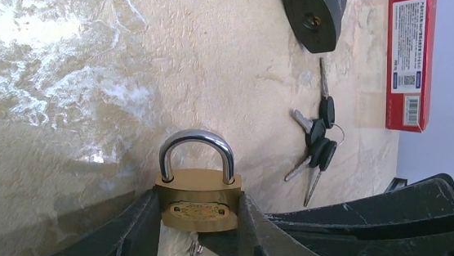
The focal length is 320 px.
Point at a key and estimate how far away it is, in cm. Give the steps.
Pixel: (327, 113)
Edges: (322, 58), (328, 128)
Size in pixels = √((328 − 322)² + (128 − 58)²) = 70 px
Actual size ≈ 6.1 cm
Distance = focal length × actual size ÷ size in pixels = 320 × 6.1 ÷ 70 = 27.9 cm
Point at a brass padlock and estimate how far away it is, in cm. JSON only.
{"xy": [198, 199], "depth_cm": 13.6}
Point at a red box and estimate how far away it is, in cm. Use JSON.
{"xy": [411, 11], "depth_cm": 39.8}
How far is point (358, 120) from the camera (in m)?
0.375
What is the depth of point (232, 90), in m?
0.188
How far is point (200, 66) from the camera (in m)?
0.165
